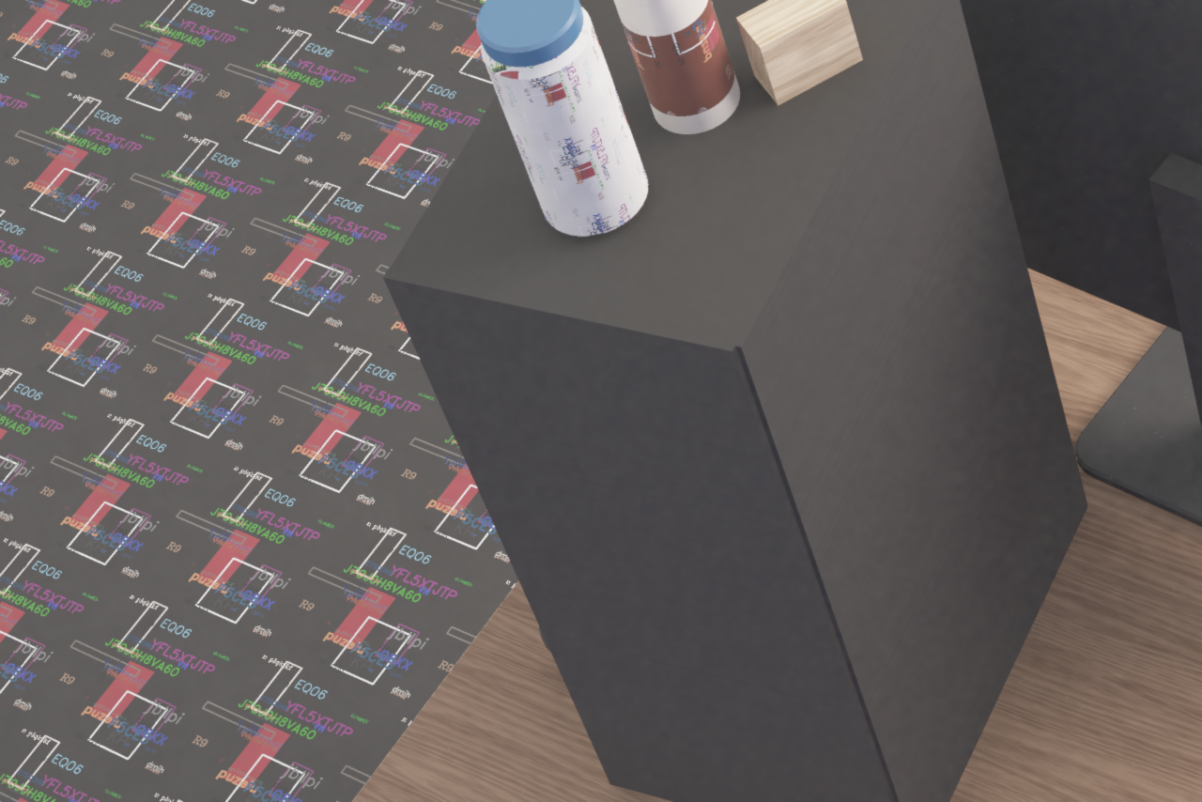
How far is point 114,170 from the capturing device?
3979 millimetres

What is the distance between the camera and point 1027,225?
8.486 ft

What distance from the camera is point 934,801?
245.2 centimetres

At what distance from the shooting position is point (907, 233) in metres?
2.234

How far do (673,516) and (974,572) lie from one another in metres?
0.284

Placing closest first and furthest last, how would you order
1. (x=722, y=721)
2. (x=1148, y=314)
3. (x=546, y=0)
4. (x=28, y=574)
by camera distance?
(x=546, y=0)
(x=722, y=721)
(x=1148, y=314)
(x=28, y=574)

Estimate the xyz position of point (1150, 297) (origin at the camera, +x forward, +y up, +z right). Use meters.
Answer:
(2.551, 0.069, 0.366)

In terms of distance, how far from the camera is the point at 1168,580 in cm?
254.3

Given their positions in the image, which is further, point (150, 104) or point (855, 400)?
point (150, 104)

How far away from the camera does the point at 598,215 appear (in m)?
2.124

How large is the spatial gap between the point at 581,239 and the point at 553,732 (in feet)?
1.793

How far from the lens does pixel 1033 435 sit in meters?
2.480

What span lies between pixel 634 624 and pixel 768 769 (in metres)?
0.149

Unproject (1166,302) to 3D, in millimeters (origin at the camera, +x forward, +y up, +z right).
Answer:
(2543, 65, 375)

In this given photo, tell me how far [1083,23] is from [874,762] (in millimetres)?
473

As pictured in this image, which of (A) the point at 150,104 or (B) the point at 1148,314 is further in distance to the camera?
(A) the point at 150,104

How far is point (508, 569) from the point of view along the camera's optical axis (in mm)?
3509
